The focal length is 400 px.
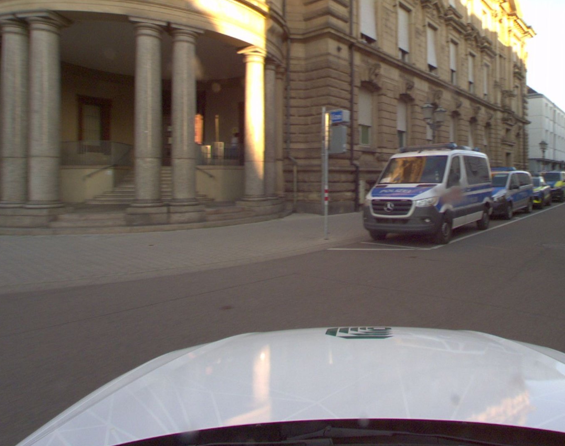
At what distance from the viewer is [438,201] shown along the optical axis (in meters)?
8.65

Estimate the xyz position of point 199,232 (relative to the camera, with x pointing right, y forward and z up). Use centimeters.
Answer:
(-219, 1182, -20)

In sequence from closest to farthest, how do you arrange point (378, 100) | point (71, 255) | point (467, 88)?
1. point (71, 255)
2. point (378, 100)
3. point (467, 88)

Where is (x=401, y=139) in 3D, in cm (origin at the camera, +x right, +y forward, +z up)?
(670, 2134, 455)

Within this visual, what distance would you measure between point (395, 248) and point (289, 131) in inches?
367

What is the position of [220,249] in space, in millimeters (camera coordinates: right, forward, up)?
(-1260, 9335, -553)

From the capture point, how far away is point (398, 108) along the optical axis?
20723mm

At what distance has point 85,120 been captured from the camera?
788 inches

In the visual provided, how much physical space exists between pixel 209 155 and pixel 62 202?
9.33 meters

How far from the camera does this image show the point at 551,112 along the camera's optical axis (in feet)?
152

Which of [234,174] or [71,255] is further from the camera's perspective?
[234,174]

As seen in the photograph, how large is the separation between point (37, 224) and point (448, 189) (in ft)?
35.7

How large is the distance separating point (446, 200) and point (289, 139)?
8.94m

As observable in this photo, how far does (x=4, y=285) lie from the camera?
7258mm

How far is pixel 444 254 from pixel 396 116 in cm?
1355

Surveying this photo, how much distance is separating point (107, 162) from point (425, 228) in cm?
1672

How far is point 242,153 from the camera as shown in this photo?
58.1 ft

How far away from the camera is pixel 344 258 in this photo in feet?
25.8

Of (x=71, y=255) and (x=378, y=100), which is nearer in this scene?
(x=71, y=255)

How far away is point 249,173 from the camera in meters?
14.4

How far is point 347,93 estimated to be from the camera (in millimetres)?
16354

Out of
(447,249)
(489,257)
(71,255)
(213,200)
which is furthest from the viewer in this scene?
(213,200)

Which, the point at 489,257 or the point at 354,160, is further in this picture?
the point at 354,160
